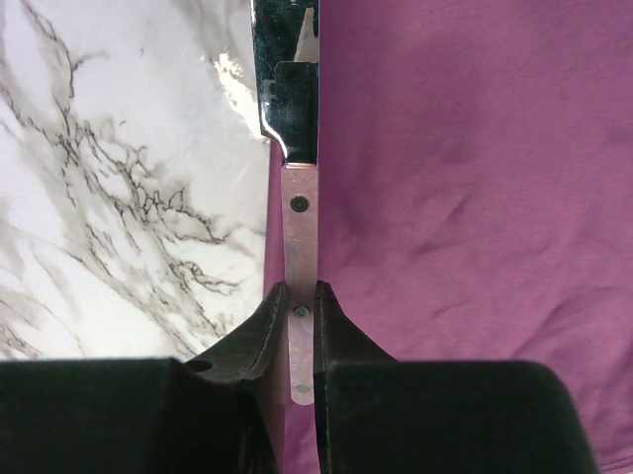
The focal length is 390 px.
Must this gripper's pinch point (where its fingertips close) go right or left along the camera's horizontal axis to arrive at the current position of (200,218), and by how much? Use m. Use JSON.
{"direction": "left", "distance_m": 0.049}

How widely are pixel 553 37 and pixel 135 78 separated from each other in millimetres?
157

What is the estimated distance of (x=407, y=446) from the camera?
0.03 m

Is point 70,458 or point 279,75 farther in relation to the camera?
point 279,75

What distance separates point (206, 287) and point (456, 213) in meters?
0.12

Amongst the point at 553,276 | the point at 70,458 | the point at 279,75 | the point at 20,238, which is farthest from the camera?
the point at 20,238

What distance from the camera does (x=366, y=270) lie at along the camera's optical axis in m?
0.17

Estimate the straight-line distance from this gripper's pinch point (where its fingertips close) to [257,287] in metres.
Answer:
0.05

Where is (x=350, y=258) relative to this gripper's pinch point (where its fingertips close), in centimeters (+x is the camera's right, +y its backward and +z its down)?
(2.0, -2.4, -1.1)

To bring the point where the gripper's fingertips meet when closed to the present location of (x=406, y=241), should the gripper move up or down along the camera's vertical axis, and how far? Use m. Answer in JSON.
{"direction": "up", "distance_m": 0.019}

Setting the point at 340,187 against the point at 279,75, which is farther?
the point at 340,187

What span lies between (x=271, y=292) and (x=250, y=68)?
87mm

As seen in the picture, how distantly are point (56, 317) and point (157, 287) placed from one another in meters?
0.07

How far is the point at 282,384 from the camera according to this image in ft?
0.31

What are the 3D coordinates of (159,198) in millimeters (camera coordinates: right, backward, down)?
(-74, -180, -19)

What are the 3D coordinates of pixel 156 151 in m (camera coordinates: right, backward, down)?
(-0.072, -0.170, -0.039)

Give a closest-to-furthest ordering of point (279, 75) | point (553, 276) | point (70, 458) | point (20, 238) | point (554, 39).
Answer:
point (70, 458)
point (279, 75)
point (554, 39)
point (553, 276)
point (20, 238)

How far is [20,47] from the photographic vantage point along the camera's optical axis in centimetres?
16.2

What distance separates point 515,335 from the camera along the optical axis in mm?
176

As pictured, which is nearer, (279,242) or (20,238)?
(279,242)

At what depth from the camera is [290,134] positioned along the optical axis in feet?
0.38

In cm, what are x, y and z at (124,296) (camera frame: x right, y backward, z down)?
(-10.5, -20.7, 3.1)

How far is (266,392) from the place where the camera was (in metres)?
0.07

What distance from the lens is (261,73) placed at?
107mm

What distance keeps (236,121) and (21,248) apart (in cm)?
14.5

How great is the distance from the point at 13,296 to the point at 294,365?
0.18 m

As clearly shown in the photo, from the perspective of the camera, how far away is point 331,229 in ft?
0.55
